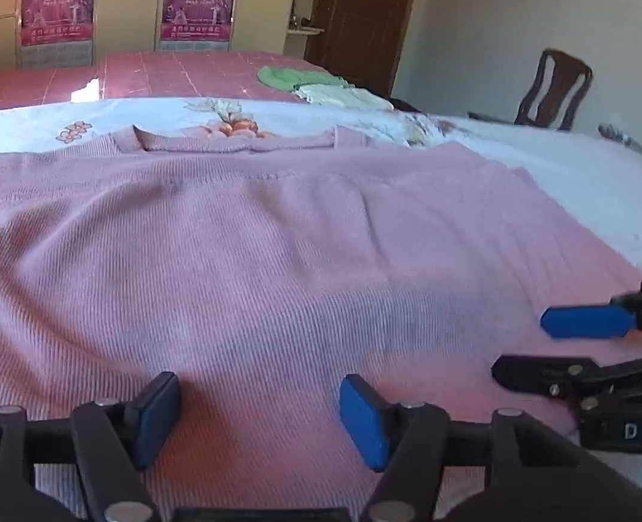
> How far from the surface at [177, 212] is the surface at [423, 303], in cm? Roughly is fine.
13 cm
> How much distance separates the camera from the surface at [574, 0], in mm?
1928 mm
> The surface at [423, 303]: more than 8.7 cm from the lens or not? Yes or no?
yes
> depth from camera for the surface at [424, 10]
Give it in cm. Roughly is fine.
303 cm
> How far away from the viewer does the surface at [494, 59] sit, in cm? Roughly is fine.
260 cm
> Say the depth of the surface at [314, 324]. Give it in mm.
178 mm
